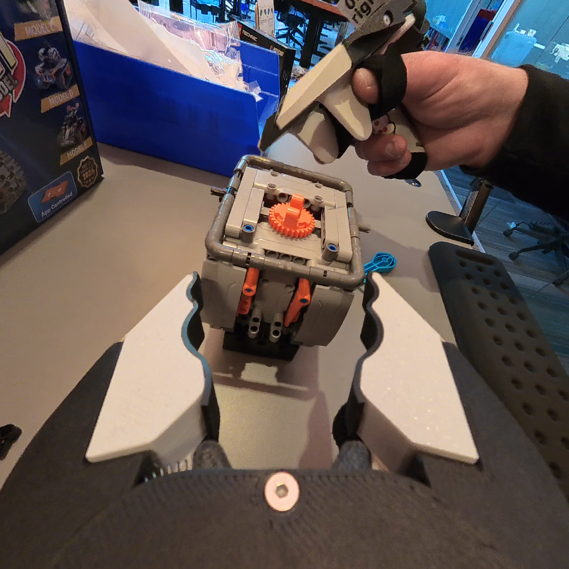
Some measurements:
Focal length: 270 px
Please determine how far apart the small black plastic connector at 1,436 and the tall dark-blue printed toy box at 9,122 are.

Approx. 20.7 cm.

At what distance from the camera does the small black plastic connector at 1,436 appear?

Approx. 14.5 cm.

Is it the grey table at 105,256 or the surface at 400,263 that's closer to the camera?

The grey table at 105,256.

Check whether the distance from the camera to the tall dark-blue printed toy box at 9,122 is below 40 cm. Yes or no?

Yes.

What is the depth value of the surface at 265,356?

Approx. 21.4 cm.

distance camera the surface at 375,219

Approx. 39.6 cm.

